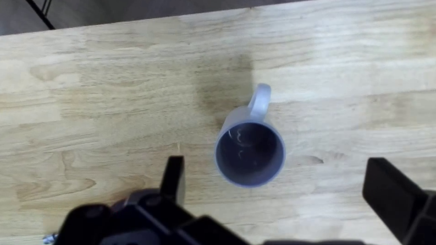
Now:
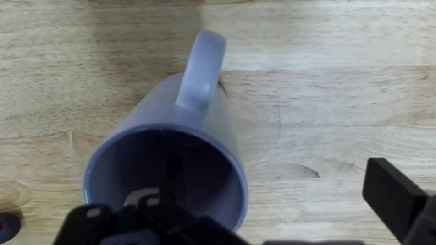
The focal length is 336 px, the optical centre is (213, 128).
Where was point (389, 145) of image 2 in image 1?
[362, 141]
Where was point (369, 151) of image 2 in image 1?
[351, 145]
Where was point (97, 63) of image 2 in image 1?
[196, 103]
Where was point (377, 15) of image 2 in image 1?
[343, 70]
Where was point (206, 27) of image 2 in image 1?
[254, 81]
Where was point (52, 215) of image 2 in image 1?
hidden
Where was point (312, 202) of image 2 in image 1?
[321, 179]
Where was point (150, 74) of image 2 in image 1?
[225, 108]
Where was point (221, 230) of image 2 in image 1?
on the gripper
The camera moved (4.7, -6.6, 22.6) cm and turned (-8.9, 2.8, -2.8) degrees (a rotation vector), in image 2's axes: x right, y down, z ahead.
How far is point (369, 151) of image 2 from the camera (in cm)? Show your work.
Same point in image 1: (351, 145)
Lens distortion: small
Without the rotation = (351, 145) rotated by (8.9, -2.8, 2.8) degrees = (333, 99)
Disparity in y = 99 - 151 = -52 px
Pixels from centre = 99 - 128 = -29 px
Depth = (focal length * move down - pixels from centre * move ahead) / disparity = (336 * (-6.6) - (-29) * 22.6) / (-52) = (-2217.6 - (-655.4)) / (-52) = -1562.2 / (-52) = 30.0 cm
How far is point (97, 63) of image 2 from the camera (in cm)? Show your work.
Same point in image 1: (196, 103)
Lens distortion: small
Without the rotation = (196, 103) rotated by (8.9, -2.8, 2.8) degrees = (181, 48)
Disparity in x = 181 - 97 = 84 px
Pixels from centre = 181 - 213 = -32 px
Depth = (focal length * move right - pixels from centre * move ahead) / disparity = (336 * 4.7 - (-32) * 22.6) / 84 = (1579.2 - (-723.2)) / 84 = 2302.4 / 84 = 27.4 cm
